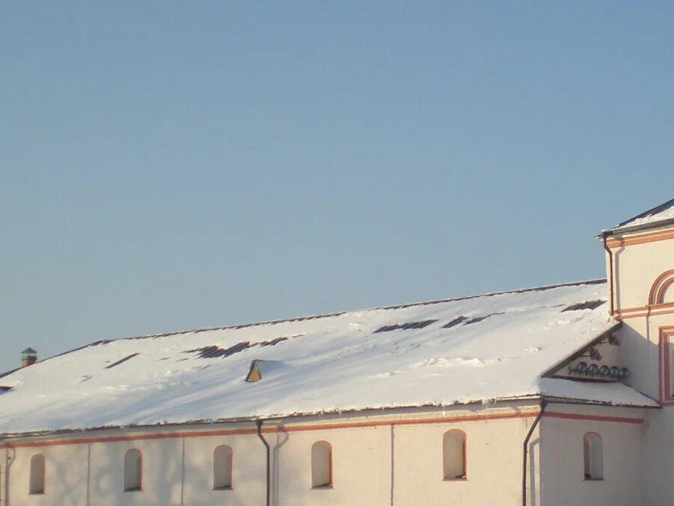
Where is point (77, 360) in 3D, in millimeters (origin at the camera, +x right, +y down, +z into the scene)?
(-8217, 3452, 50111)

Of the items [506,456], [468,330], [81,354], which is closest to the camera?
[506,456]

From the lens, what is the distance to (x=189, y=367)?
4372 cm

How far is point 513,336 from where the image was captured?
35310 millimetres

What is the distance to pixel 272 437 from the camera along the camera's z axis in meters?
35.7

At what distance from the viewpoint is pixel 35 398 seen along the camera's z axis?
45.9m

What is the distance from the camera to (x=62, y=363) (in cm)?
5039

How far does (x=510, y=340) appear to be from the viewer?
35035mm

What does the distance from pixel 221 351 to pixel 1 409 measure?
21.9 feet

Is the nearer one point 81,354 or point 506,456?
point 506,456

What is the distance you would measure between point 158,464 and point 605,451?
12.1 metres

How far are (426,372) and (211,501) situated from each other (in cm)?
653

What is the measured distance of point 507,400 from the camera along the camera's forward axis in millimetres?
30821

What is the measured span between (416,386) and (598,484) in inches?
183

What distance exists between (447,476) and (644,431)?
443 centimetres

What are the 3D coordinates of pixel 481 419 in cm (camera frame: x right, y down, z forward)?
(299, 345, 3162)

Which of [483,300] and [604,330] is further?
[483,300]

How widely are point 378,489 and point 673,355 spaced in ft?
23.1

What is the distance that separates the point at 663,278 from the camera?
1293 inches

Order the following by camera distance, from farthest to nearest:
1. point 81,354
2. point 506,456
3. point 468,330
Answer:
point 81,354 > point 468,330 > point 506,456

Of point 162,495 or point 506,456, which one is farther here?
point 162,495

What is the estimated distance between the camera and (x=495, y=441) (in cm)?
3135

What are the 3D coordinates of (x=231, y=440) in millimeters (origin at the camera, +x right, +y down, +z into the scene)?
(-2472, 4447, 36743)
